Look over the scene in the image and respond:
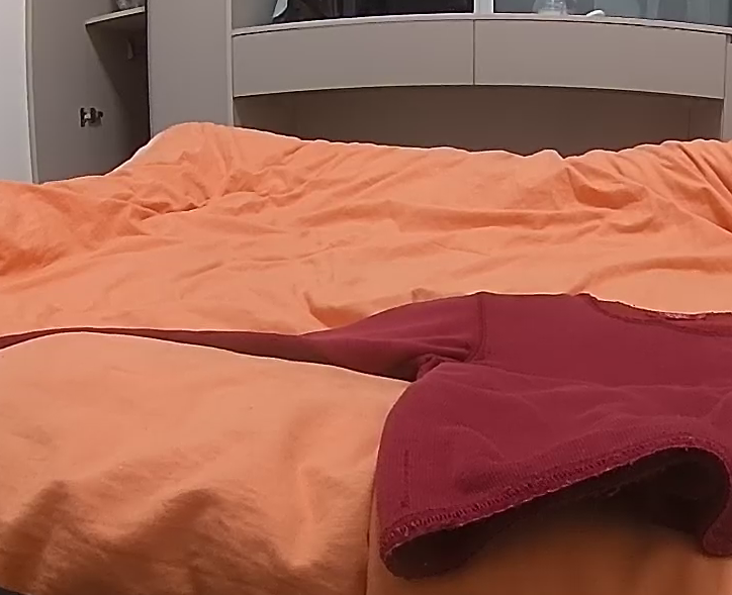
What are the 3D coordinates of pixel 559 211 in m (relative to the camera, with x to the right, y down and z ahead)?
(0.280, -0.133, 1.093)

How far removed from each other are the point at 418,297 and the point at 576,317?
5.69 inches

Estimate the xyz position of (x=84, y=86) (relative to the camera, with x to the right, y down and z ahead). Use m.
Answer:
(-0.915, -0.717, 2.284)

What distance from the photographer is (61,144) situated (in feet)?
7.25

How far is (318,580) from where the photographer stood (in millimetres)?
234

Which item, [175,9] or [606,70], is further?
[175,9]

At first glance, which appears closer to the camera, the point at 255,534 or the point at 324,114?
the point at 255,534

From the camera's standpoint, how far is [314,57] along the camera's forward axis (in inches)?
82.16

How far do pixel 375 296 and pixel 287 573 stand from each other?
1.745 ft

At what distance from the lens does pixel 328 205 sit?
1.29 metres

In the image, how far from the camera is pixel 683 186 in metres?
1.07

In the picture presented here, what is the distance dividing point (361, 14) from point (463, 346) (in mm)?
2443

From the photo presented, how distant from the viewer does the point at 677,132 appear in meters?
2.00

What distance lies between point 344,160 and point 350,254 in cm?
52.0

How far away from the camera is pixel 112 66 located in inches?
94.81

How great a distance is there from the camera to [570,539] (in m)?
0.22

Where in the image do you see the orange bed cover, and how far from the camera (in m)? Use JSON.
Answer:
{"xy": [104, 476], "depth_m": 0.262}

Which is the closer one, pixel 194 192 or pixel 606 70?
pixel 194 192
